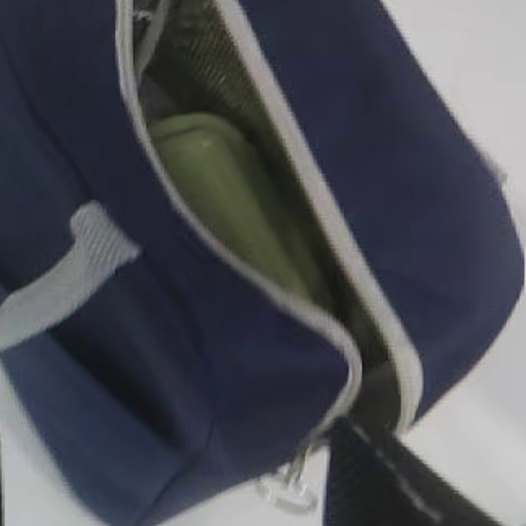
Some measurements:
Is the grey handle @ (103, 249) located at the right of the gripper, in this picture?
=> no
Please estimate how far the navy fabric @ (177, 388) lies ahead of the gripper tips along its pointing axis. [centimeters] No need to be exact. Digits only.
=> 12
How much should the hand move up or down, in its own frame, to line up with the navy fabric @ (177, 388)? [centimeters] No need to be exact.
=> down: 5
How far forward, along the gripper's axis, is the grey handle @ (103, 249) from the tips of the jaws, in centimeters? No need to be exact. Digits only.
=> 11
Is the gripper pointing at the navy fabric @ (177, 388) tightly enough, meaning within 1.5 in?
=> no
